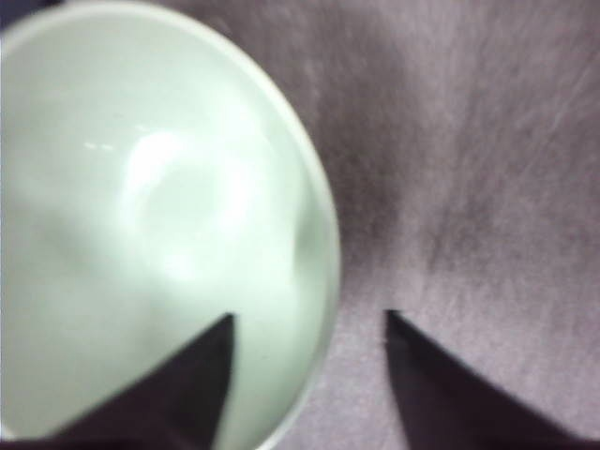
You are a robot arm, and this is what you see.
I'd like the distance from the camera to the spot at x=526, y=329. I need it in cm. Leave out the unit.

14.0

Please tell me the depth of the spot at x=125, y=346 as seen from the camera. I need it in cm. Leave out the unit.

17.1

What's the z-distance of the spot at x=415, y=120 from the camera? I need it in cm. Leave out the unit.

14.4

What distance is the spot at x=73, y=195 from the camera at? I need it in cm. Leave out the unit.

17.0

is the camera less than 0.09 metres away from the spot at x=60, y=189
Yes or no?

No.

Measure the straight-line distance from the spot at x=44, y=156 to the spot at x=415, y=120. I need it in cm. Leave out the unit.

13.2

